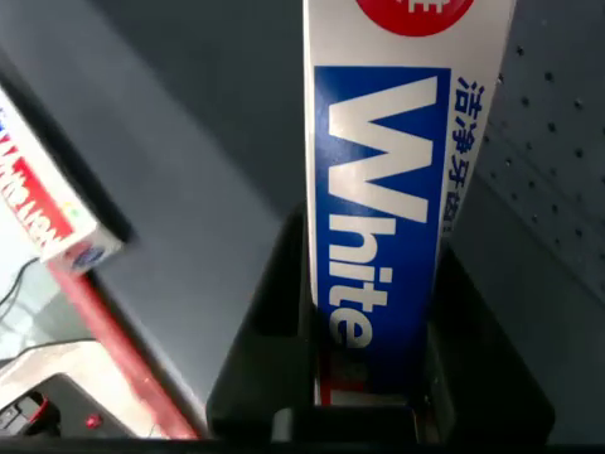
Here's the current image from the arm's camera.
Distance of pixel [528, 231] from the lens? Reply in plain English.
The estimated depth of pixel [528, 231] from the camera is 34.6 cm.
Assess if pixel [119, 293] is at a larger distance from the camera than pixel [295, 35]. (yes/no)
No
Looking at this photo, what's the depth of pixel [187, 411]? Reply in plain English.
Looking through the camera, pixel [187, 411] is about 26.6 cm away.
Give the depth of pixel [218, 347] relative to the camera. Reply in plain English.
The camera sees pixel [218, 347] at a depth of 28.1 cm.
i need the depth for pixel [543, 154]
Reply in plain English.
Pixel [543, 154] lies at roughly 30.3 cm from the camera.
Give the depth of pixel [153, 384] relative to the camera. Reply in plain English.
The distance between the lens and pixel [153, 384] is 26.9 cm.
